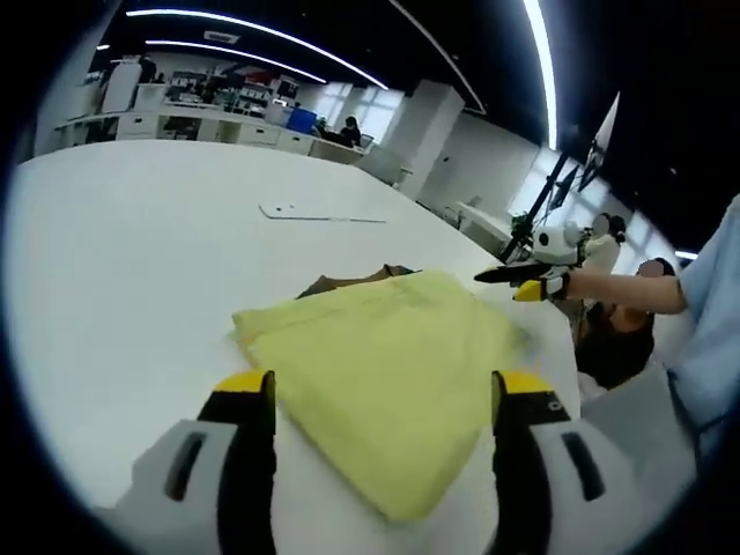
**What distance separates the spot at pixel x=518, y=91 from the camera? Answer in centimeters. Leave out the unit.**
259.3

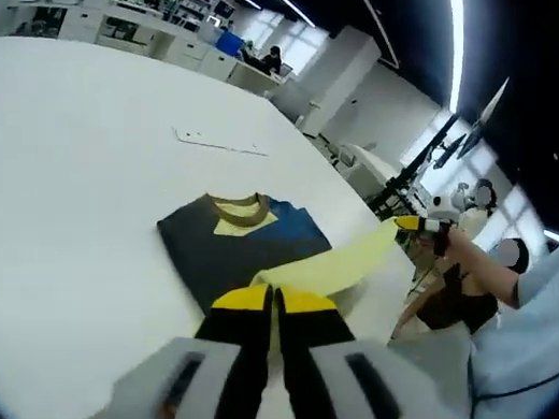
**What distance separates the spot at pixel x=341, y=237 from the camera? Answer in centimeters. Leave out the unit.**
55.7

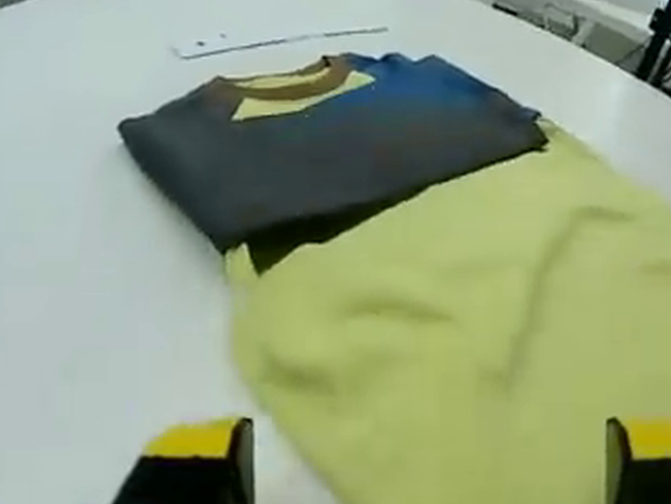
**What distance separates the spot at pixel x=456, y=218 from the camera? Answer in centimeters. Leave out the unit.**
25.5

